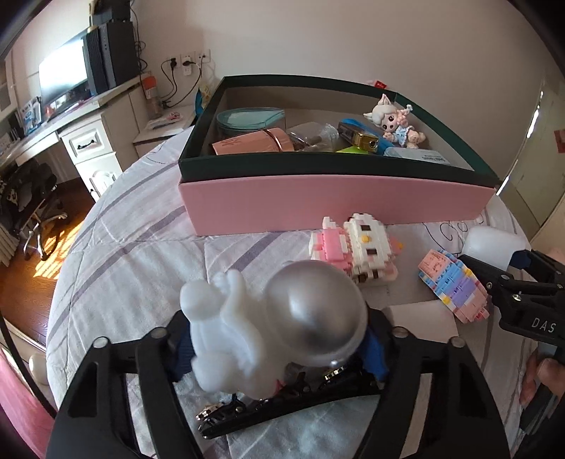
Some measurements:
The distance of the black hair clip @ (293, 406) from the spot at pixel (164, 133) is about 1073mm.
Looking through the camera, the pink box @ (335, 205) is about 130mm away.
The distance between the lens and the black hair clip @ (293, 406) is 74mm.
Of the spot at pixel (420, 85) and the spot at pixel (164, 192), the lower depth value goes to the spot at pixel (164, 192).
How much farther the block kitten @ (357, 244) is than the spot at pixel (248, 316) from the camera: 40mm.
